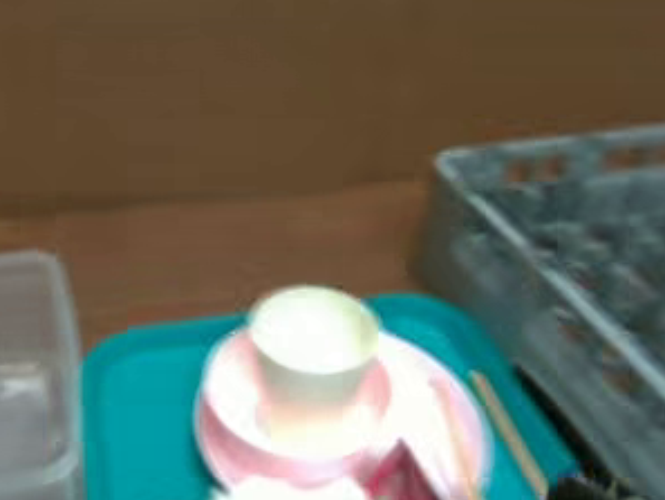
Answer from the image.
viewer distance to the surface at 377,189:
780 millimetres.
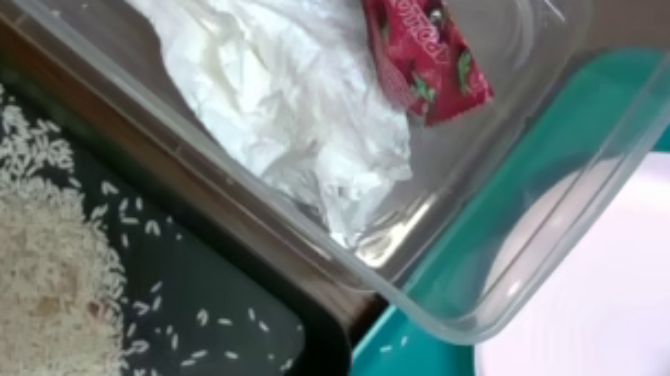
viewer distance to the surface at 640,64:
305 millimetres.
